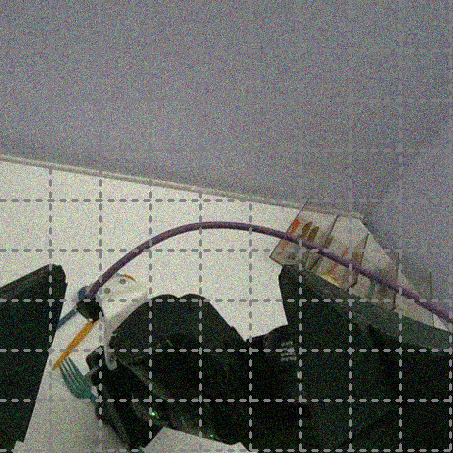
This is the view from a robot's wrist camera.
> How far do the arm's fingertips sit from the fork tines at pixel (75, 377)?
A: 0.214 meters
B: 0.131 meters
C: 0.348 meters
C
